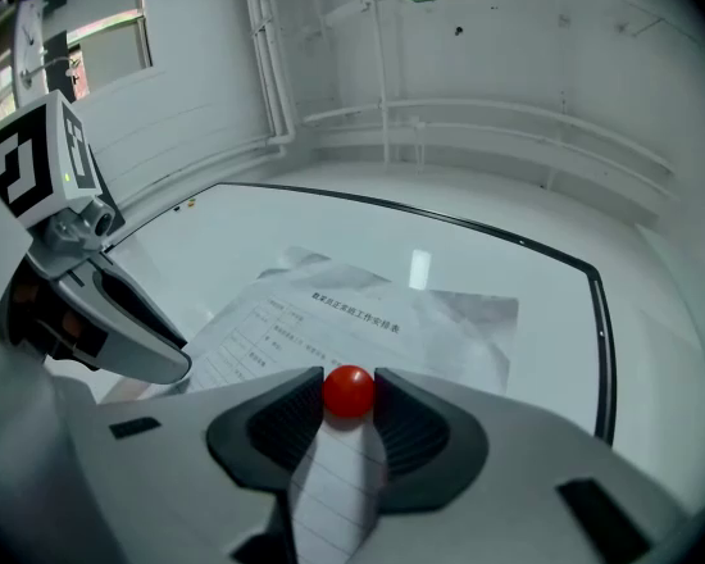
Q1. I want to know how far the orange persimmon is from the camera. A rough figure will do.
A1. Not visible

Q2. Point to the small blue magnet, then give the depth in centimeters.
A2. Not in view

